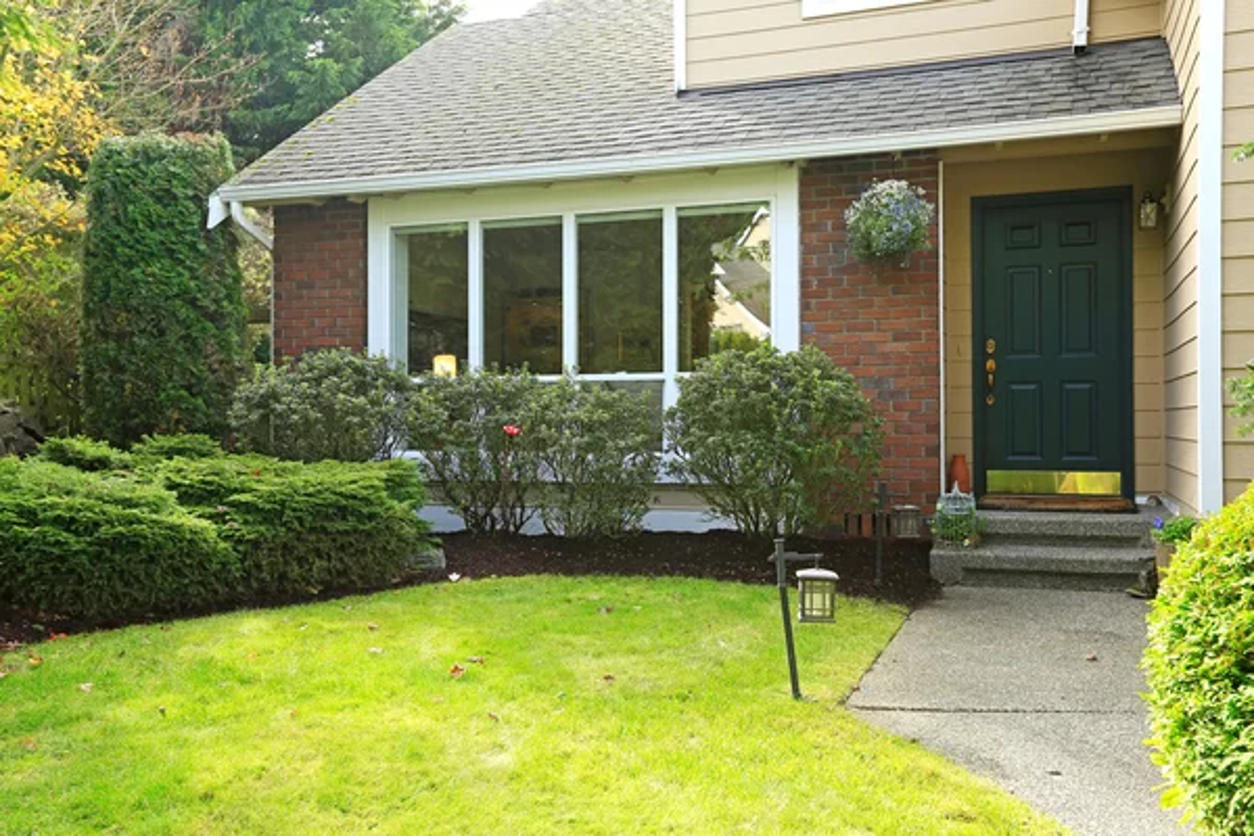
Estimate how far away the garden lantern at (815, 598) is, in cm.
366.2
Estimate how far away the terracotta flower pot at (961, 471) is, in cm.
702.0
